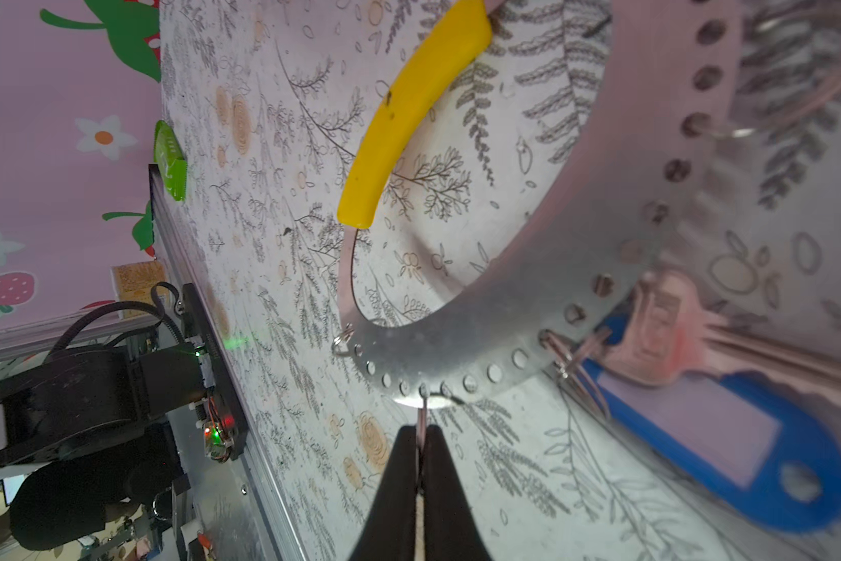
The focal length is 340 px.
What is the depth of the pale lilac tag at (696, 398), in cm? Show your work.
Physical size ≈ 1.6 cm
Endpoints: (671, 435), (711, 379)
Apparent size = √((711 - 671)² + (435 - 379)²) = 69 px
Depth = focal length × physical size / apparent size = 340 × 1.6 / 69 = 7.9 cm
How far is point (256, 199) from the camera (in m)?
0.250
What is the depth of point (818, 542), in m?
0.068
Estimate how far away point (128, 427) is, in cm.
32.3
